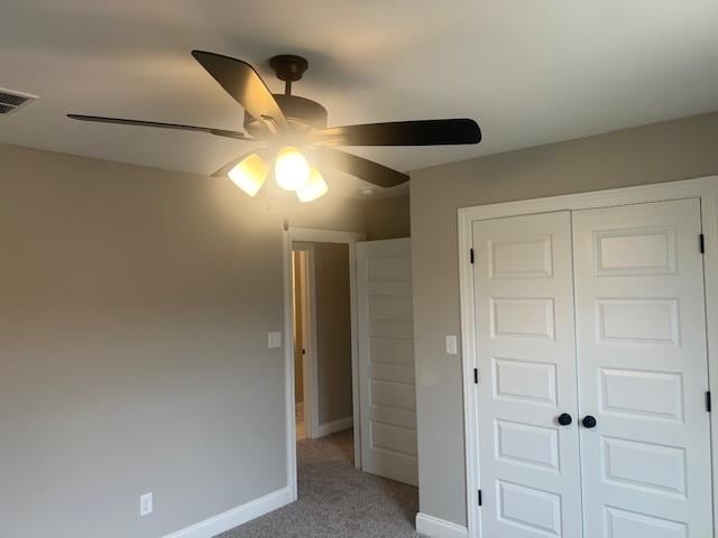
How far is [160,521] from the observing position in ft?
9.61

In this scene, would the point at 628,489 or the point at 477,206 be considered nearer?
the point at 628,489

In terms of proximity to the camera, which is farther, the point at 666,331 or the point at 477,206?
the point at 477,206

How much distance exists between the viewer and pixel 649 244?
7.83ft

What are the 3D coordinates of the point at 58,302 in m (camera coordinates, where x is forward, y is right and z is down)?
(2.57, -1.56, 0.17)

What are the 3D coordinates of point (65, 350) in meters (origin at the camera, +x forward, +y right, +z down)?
(2.59, -1.53, 0.42)

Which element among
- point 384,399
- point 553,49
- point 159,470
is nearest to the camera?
point 553,49

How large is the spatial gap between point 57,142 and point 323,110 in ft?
5.21

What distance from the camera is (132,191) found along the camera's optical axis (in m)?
2.88

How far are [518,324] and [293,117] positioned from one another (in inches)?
72.6

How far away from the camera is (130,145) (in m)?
2.52

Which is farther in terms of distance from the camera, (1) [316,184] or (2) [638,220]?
(2) [638,220]

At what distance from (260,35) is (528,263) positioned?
6.26ft

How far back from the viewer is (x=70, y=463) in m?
2.59

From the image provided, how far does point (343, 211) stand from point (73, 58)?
2.85 metres

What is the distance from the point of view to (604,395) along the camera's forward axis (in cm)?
252

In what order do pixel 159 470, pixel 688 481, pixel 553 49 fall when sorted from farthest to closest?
pixel 159 470, pixel 688 481, pixel 553 49

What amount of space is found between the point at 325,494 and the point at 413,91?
10.00 feet

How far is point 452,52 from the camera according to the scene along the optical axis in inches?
62.9

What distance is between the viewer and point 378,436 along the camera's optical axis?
4.12 meters

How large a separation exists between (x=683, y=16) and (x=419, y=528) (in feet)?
9.89

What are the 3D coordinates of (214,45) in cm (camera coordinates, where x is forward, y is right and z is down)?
(152, -44, -69)

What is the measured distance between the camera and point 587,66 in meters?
1.73
